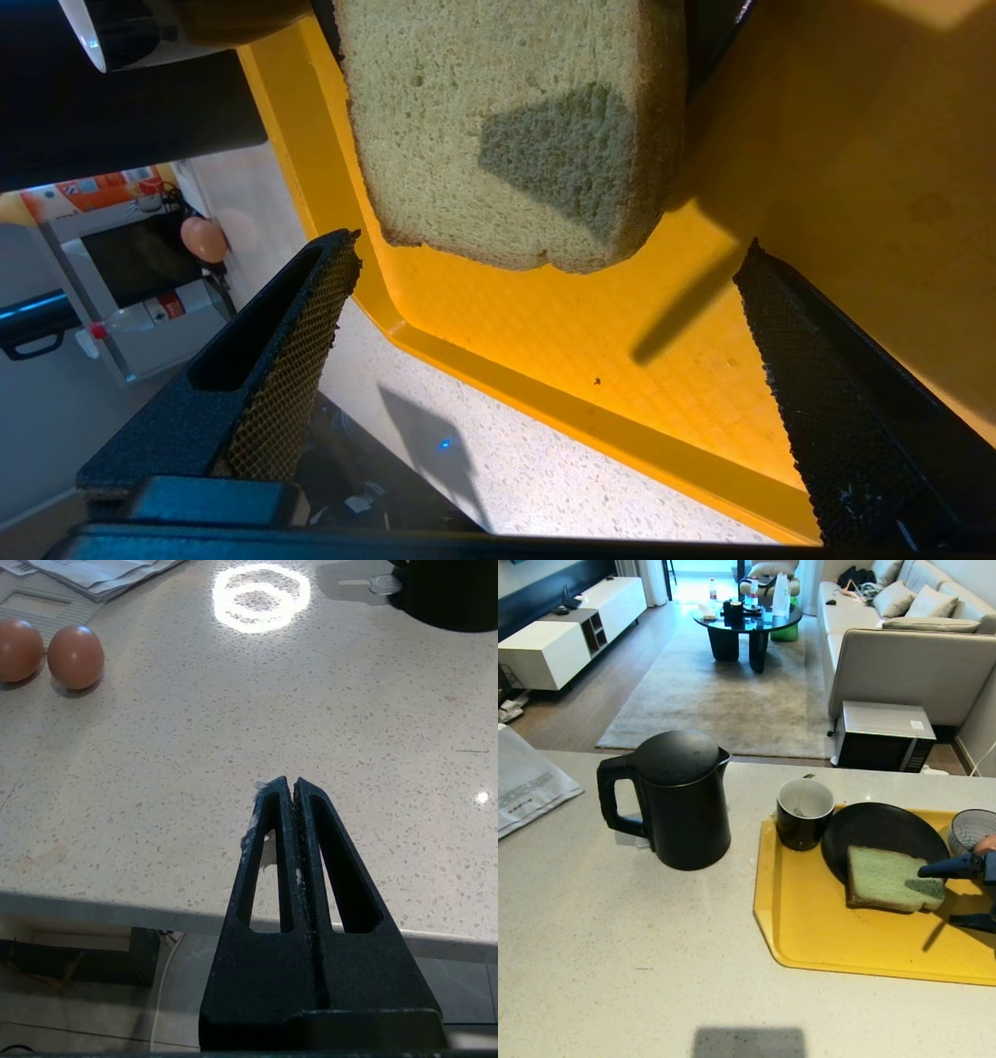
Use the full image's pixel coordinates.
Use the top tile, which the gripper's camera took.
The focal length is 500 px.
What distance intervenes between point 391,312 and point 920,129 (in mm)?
281

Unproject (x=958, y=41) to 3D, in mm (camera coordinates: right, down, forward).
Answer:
(81, -43, 88)

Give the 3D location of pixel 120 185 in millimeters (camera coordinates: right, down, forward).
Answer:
(-532, -136, 692)

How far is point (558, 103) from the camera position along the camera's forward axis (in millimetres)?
118

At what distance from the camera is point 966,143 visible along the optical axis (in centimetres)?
9.3

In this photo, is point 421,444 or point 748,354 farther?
point 421,444

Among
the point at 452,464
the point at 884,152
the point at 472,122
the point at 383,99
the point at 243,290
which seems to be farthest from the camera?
the point at 243,290

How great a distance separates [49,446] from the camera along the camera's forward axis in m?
1.56

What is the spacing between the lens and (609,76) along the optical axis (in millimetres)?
105

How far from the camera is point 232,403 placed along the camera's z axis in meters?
0.07

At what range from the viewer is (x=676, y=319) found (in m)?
0.16

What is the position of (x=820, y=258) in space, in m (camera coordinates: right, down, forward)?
(0.077, -0.006, 0.120)

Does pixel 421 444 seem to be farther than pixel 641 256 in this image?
Yes

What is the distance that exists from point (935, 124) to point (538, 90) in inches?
3.16

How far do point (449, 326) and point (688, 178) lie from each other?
0.17 m

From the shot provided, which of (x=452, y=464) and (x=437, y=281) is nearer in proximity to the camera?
(x=437, y=281)

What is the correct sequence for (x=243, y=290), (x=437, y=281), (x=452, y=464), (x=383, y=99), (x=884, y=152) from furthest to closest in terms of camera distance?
(x=243, y=290)
(x=452, y=464)
(x=437, y=281)
(x=383, y=99)
(x=884, y=152)

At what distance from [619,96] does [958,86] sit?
6.0 cm

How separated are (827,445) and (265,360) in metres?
0.09

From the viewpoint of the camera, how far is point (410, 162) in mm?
175

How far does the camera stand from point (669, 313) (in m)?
0.16

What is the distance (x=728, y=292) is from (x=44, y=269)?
6.442 ft

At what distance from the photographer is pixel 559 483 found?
10.44 inches
